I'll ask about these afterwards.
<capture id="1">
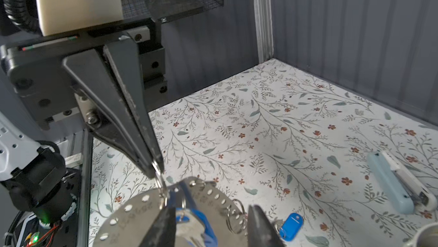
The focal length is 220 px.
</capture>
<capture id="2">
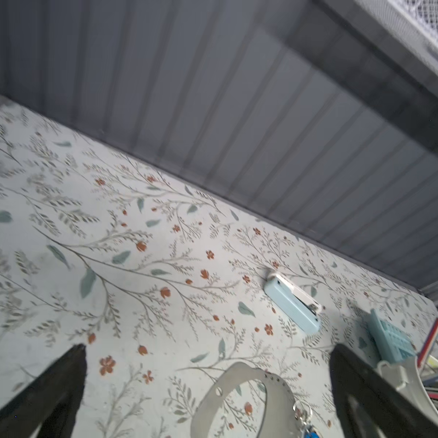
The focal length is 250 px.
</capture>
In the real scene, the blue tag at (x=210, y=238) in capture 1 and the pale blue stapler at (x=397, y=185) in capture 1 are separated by 38.4 centimeters, point to point.
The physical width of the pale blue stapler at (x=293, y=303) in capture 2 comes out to 5.1 centimeters.
